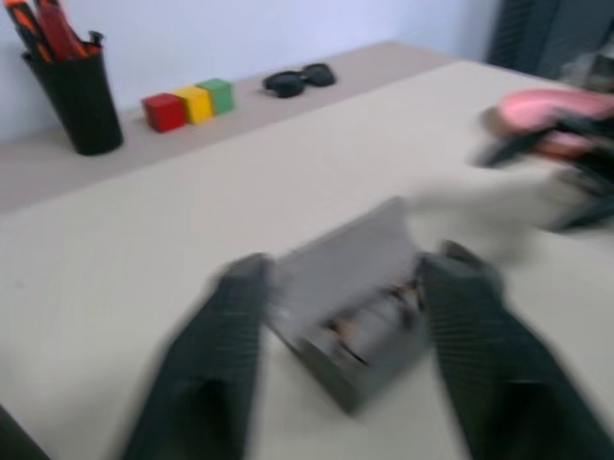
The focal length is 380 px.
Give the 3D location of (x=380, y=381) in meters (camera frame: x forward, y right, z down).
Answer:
(0.232, 0.044, 0.093)

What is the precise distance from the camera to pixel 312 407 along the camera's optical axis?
22.5 cm

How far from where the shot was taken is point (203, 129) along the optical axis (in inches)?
21.45

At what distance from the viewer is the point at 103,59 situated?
44.9 cm

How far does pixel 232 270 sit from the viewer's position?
89 millimetres

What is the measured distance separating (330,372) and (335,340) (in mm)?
27

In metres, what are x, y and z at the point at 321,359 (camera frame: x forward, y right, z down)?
(0.234, 0.008, 0.080)

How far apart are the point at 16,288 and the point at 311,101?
19.10 inches

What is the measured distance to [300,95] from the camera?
655 mm

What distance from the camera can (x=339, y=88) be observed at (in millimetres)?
678

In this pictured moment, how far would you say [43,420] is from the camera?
21.8cm

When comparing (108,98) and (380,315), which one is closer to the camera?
(380,315)

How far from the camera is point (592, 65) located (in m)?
1.063

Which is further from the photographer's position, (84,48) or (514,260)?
(84,48)

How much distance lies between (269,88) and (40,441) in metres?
0.565

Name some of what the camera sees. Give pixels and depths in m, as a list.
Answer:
- case [360, 307]: 0.279 m

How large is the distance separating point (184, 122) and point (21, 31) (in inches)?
8.16

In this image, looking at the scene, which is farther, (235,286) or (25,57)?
(25,57)
